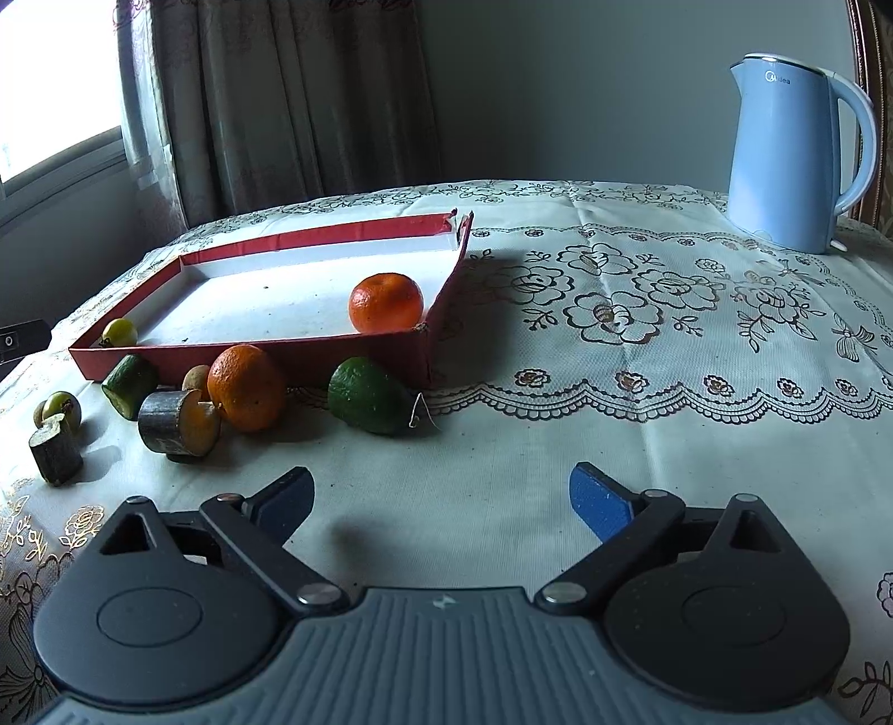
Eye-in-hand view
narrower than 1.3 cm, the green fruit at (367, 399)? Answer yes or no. no
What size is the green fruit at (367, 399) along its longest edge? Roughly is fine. Estimated 4 cm.
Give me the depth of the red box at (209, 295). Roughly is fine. About 35 cm from the camera.
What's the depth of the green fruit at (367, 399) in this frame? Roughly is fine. I'd say 18 cm.
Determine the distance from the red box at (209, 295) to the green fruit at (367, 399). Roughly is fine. Roughly 27 cm.
